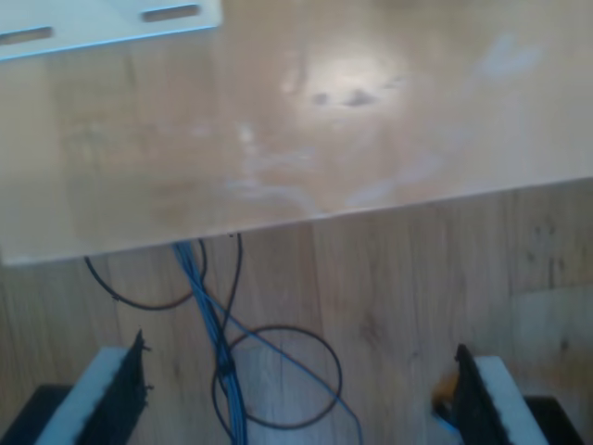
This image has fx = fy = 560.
Q: Report the depth value at the spot at pixel 291,16. (in centimetres)
A: 30.4 cm
Q: From the camera's point of view, is the spot at pixel 173,26 more than 10 cm away?
A: yes
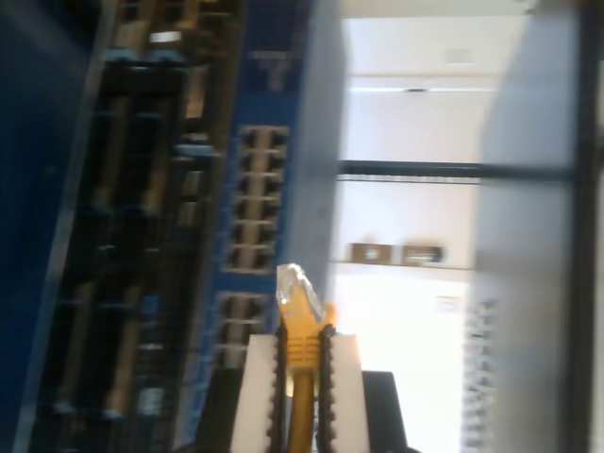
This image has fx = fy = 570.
Q: Report the depth value at the spot at pixel 427,194. (in centimetres)
A: 271.5 cm
Q: From the camera's point of view, is the spot at pixel 260,288 more than 20 cm away?
A: yes
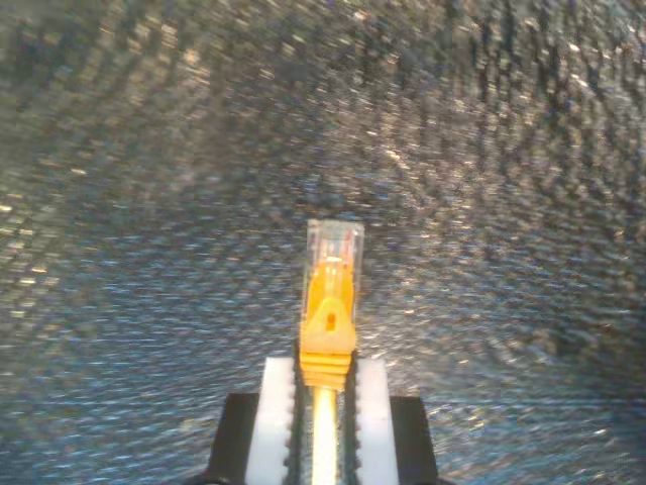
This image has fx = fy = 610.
Q: Report the depth value at the spot at pixel 547,448. (in centimetres)
A: 35.1 cm
Q: From the camera's point of view, is the spot at pixel 628,350 more than 80 cm away?
A: no
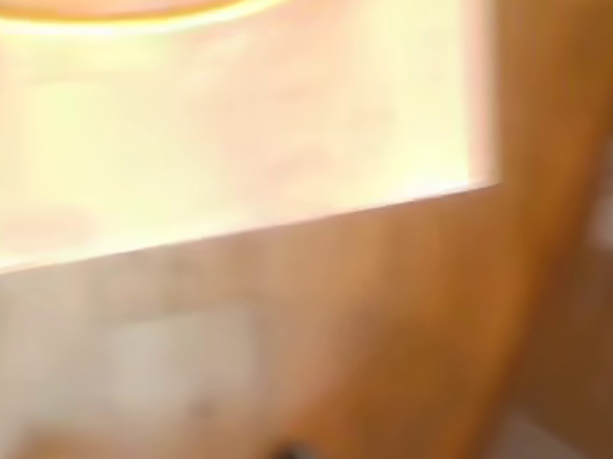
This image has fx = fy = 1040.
Q: Report the depth value at the spot at pixel 96,113. (in centimetres)
A: 25.7 cm
Q: From the camera's point of view, is the spot at pixel 227,31 more than 20 cm away?
A: yes
